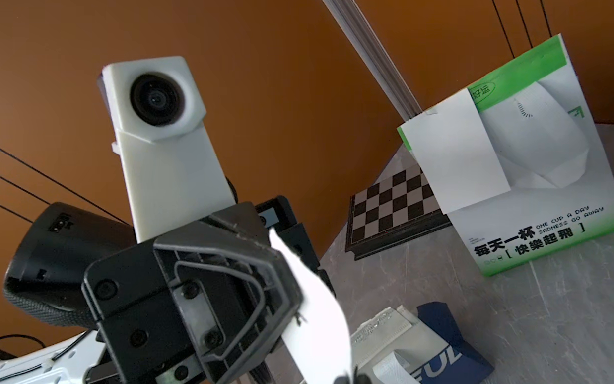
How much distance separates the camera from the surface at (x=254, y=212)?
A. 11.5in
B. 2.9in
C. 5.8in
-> C.
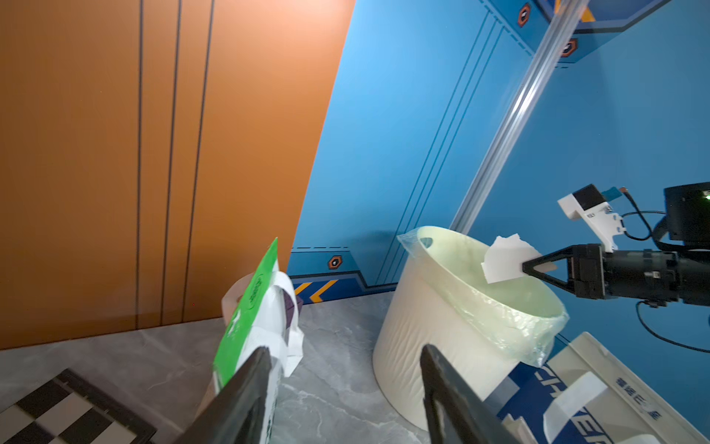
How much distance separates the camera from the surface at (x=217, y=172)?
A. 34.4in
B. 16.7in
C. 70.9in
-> B.
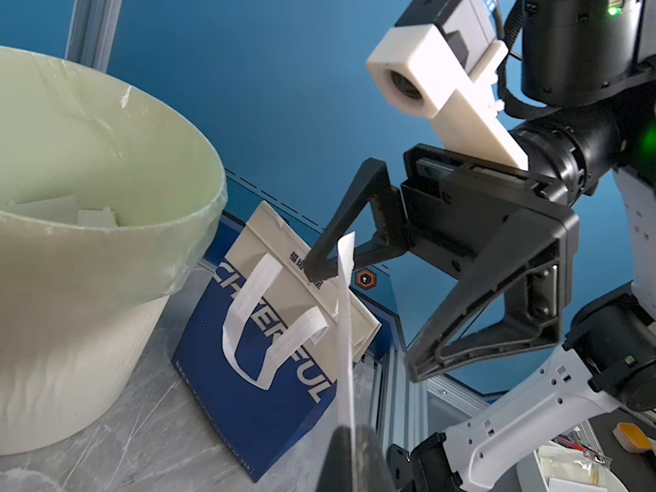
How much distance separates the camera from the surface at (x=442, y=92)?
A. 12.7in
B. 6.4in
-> B.
